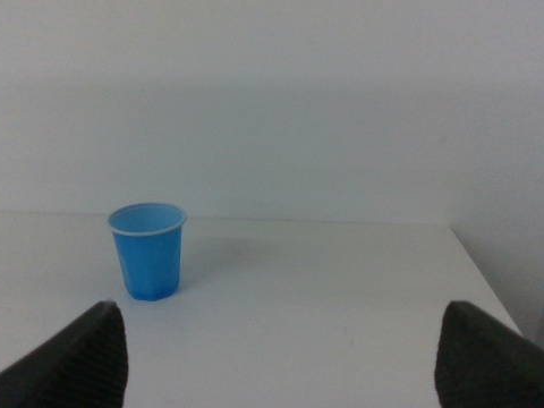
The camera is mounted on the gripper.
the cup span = 9cm.
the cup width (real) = 6cm.
